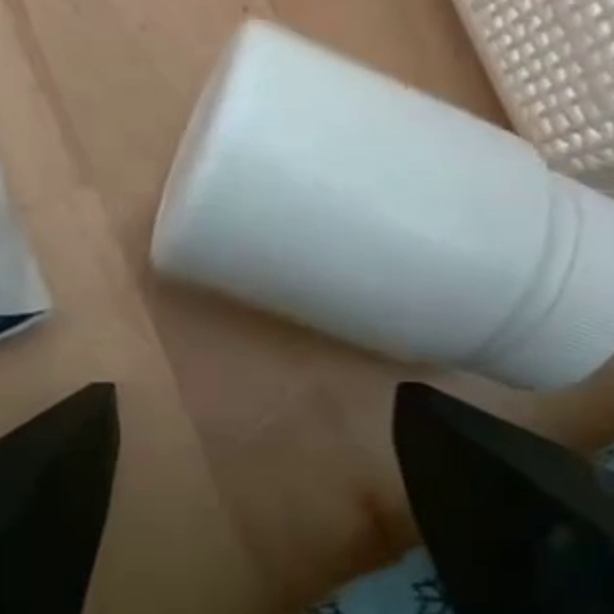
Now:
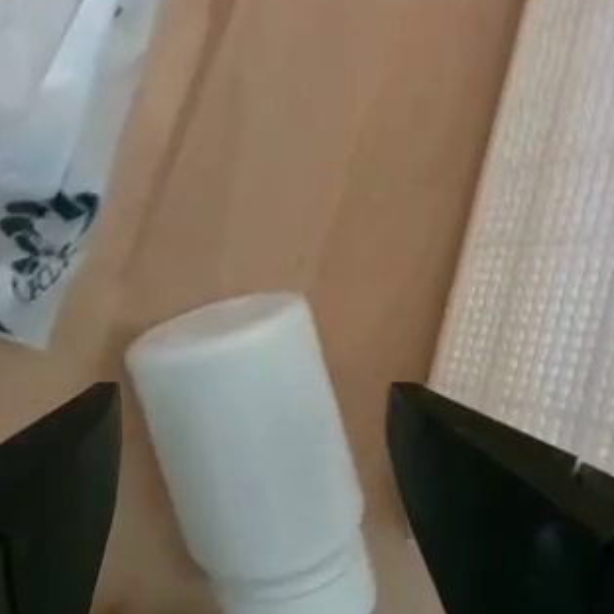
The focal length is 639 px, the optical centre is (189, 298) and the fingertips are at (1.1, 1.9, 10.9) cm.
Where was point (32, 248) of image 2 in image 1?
out of view
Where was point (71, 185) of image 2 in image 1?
out of view
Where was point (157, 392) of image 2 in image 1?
[220, 223]
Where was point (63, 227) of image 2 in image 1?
out of view
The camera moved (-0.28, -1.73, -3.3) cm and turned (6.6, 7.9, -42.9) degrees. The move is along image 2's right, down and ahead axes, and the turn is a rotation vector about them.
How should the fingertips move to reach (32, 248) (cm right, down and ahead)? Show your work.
In image 1: out of view, so can't triangulate
Estimated depth ≈ 11.3 cm
Right of the camera = (x − centre x) × depth ÷ focal length = (32 − 189) × 11.3 ÷ 639 = -2.8 cm
Down from the camera = (y − centre y) × depth ÷ focal length = (248 − 298) × 11.3 ÷ 639 = -0.9 cm
From the fingertips = (right, down, depth) − fingertips = (-2.8, -0.9, 11.3) − (1.1, 1.9, 10.9) = (-3.9, -2.8, 0.4) cm
Between the fingers? no
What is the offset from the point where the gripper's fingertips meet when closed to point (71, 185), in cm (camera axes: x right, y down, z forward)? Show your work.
In image 1: out of view, so can't triangulate
Estimated depth ≈ 10.2 cm
Right of the camera = (x − centre x) × depth ÷ focal length = (71 − 189) × 10.2 ÷ 639 = -1.9 cm
Down from the camera = (y − centre y) × depth ÷ focal length = (185 − 298) × 10.2 ÷ 639 = -1.8 cm
From the fingertips = (right, down, depth) − fingertips = (-1.9, -1.8, 10.2) − (1.1, 1.9, 10.9) = (-3.0, -3.7, -0.7) cm
Between the fingers? no
